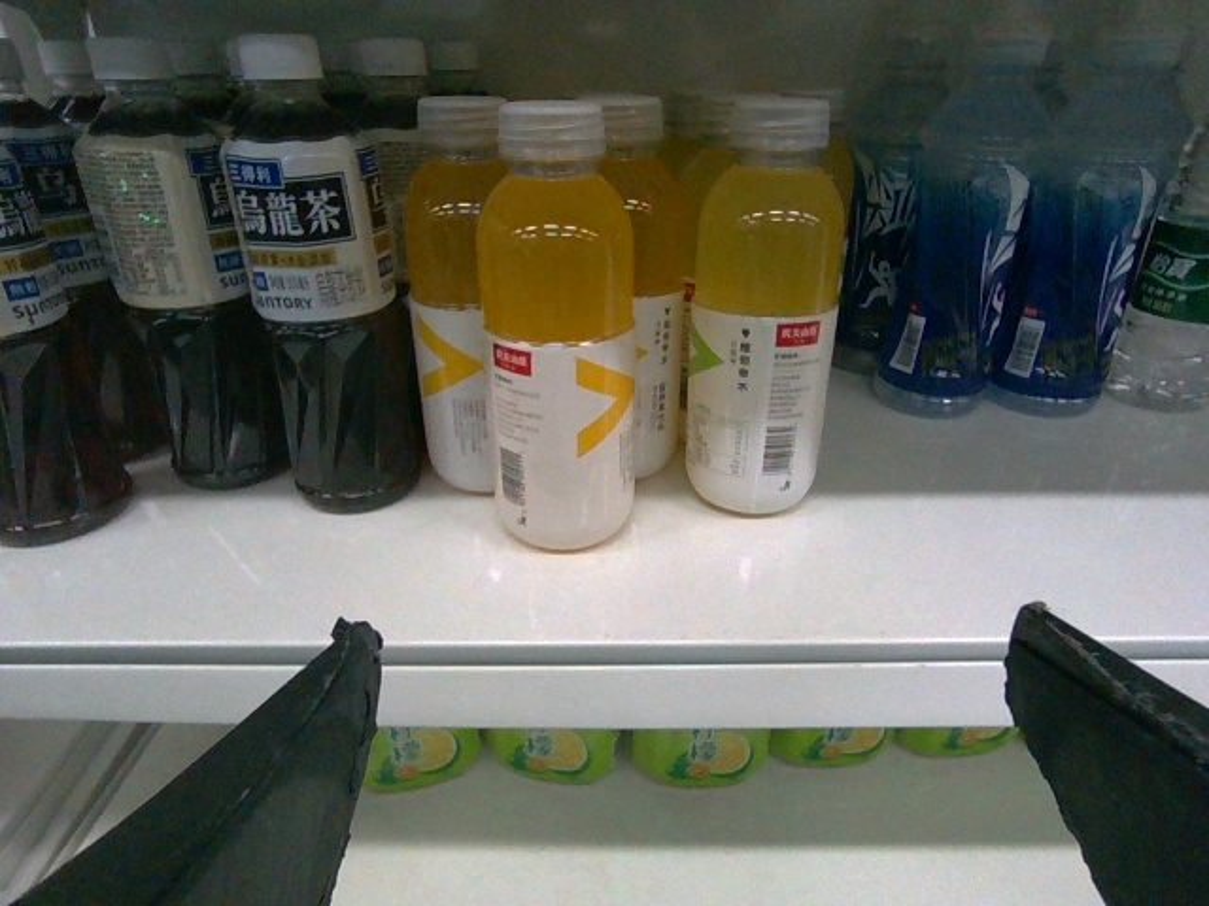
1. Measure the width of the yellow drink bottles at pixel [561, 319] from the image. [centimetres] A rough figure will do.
Approximately 6 centimetres.
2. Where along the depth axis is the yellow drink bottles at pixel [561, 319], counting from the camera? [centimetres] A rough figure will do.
Approximately 29 centimetres.
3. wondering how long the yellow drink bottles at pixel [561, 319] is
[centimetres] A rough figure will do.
It comes to about 18 centimetres.
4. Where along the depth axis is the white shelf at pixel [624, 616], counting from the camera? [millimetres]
The depth is 311 millimetres.
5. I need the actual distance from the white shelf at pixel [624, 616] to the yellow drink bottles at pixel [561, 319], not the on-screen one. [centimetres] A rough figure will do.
approx 12 centimetres
